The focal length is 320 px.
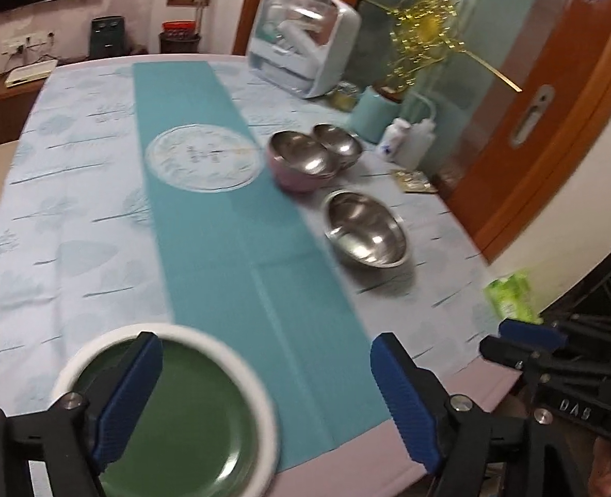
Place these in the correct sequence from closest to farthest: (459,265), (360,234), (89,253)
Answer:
(89,253)
(360,234)
(459,265)

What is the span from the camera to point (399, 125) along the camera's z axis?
65.5cm

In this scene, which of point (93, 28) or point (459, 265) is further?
point (93, 28)

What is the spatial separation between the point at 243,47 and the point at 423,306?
1658 mm

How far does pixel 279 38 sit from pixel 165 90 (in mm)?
327

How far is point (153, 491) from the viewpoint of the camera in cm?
18.7

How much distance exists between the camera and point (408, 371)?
0.308ft

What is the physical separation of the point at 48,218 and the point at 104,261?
0.125 meters

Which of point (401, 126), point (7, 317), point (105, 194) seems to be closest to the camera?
point (7, 317)

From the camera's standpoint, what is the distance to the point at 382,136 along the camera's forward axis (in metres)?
0.726

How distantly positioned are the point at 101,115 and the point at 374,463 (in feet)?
2.437

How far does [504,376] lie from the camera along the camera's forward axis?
437 millimetres

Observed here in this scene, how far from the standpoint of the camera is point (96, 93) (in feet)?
1.810

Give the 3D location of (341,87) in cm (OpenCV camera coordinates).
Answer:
(11.6, -46.0, 82.7)

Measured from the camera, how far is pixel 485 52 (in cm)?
53.6

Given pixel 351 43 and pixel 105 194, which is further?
pixel 351 43

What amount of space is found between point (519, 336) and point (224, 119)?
0.629 meters

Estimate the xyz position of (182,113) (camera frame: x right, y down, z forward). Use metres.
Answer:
(-0.248, -0.283, 0.583)

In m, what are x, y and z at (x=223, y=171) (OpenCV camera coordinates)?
(-0.135, -0.130, 0.507)

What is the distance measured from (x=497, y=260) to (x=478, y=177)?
0.607 ft

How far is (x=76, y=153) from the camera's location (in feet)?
1.398

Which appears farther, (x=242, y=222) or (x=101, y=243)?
(x=242, y=222)

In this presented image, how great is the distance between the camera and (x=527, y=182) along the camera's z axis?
50.5cm
